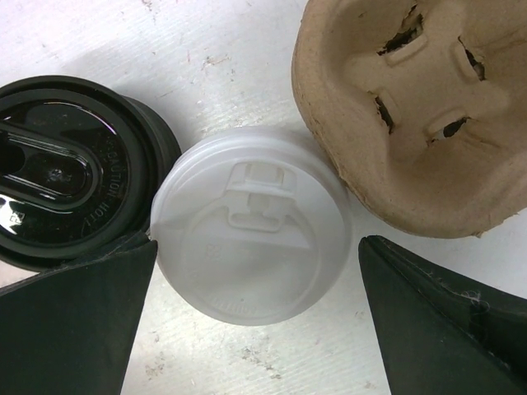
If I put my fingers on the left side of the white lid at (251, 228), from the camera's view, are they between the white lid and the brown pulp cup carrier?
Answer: no
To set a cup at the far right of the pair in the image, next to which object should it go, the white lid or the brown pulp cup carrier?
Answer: the brown pulp cup carrier
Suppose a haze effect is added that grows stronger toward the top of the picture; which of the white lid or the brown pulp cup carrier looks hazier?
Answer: the brown pulp cup carrier
